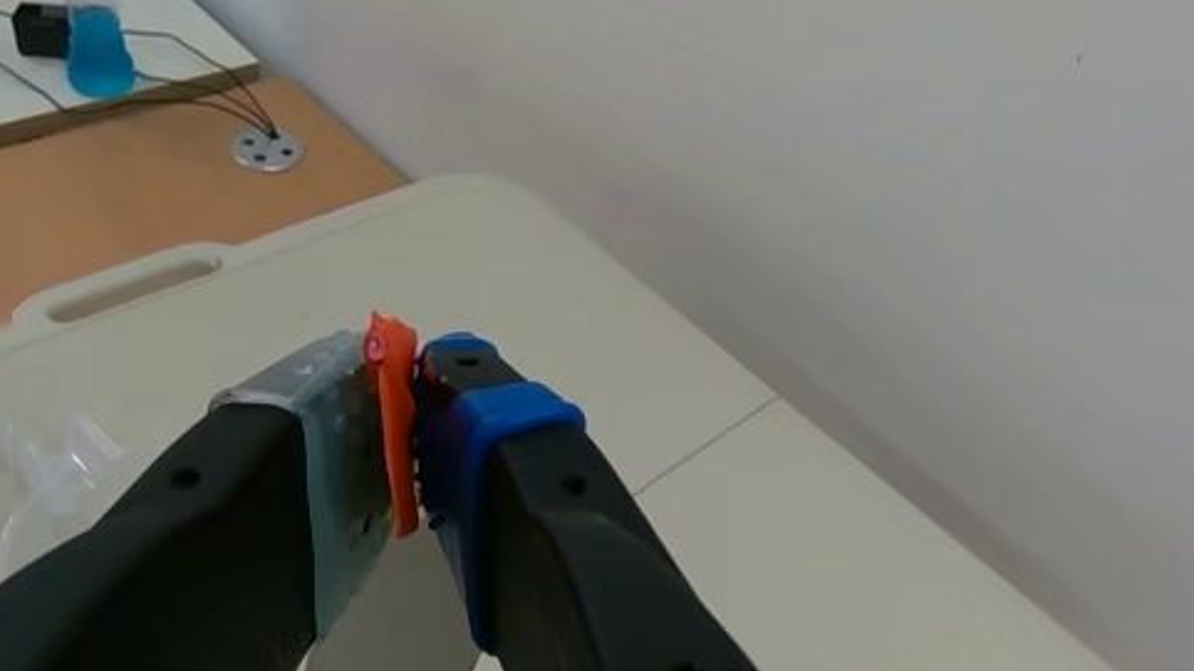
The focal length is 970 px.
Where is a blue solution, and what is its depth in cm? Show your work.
Location: (100, 70)
Endpoints: (101, 8), (101, 97)
Apparent size = 97 − 8 = 89 px
Actual size ≈ 9.2 cm
Depth = focal length × actual size / apparent size = 970 × 9.2 / 89 = 100.3 cm
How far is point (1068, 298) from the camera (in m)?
0.574
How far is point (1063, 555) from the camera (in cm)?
64.0
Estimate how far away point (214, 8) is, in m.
1.195
